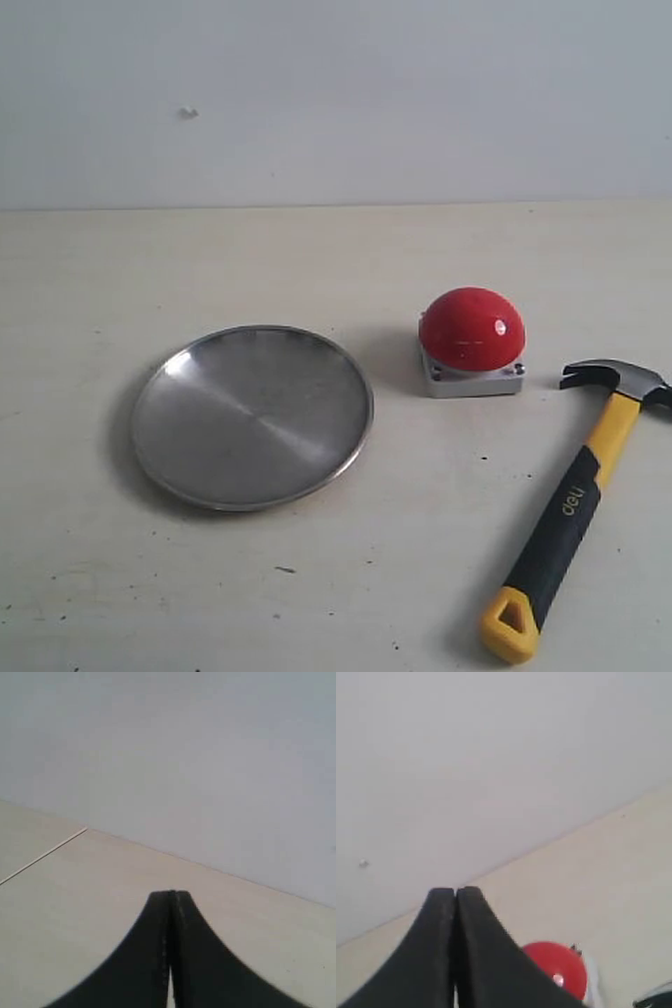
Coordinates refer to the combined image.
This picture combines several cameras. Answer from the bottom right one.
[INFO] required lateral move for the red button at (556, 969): right
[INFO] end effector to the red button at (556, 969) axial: 8.1 inches
